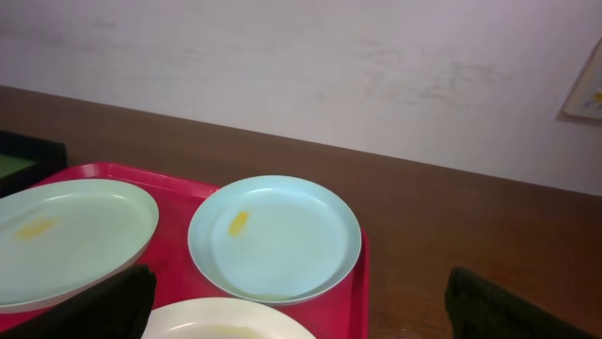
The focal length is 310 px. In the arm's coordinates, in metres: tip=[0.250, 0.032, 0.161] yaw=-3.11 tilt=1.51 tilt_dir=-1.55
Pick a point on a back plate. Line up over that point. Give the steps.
Back plate: at (275, 236)
Spot straight below the gripper: below the picture
Error right in the picture ≈ -0.011 m
Error up in the picture ≈ 0.206 m
Picture right, in the arm's axes = (cos(yaw), sin(yaw)) = (cos(-3.11), sin(-3.11)) = (-1.000, -0.032)
Picture up, in the arm's axes = (-sin(yaw), cos(yaw)) = (0.032, -1.000)
Move = error right * picture right + error up * picture up = -0.011 * (-1.000, -0.032) + 0.206 * (0.032, -1.000) = (0.018, -0.206) m
New position = tip + move = (0.250, 0.032) + (0.018, -0.206) = (0.268, -0.174) m
Distance to move = sqrt(0.018^2 + (-0.206)^2) = 0.207 m
Lined up before the move (within 0.02 m)? 0.207 >= 0.02, so no
